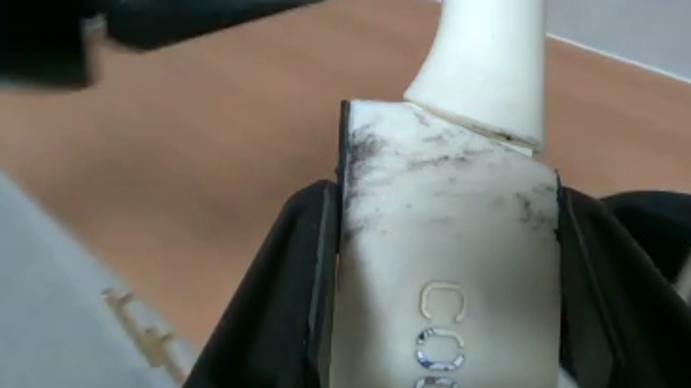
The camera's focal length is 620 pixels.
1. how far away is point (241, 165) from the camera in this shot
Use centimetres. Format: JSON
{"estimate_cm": 71.5}
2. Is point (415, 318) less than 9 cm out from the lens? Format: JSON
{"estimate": false}
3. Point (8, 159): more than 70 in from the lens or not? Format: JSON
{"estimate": false}
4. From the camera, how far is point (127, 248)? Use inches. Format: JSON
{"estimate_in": 25.2}
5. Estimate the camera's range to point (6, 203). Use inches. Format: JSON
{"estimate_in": 37.4}
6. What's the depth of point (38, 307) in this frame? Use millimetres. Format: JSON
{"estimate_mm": 1050}
